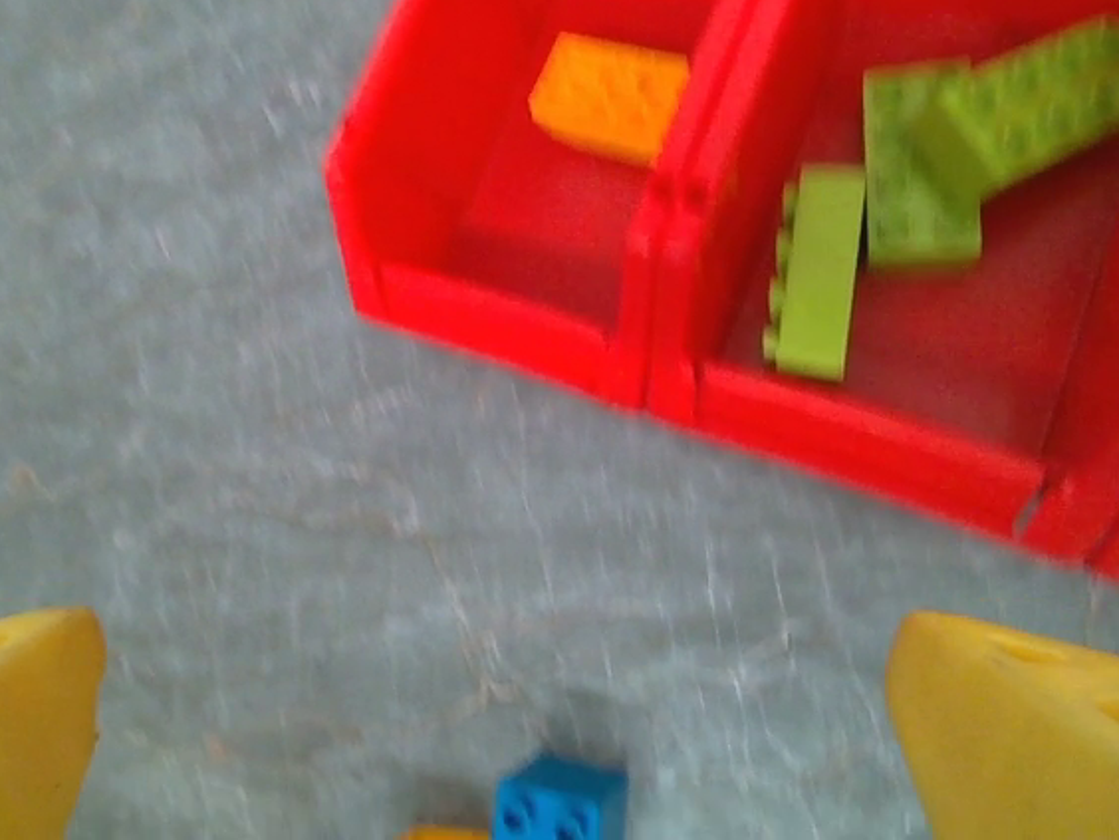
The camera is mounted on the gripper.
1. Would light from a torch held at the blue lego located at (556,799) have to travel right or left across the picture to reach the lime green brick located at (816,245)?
right
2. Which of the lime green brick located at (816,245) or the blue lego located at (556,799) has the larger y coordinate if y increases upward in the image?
the lime green brick
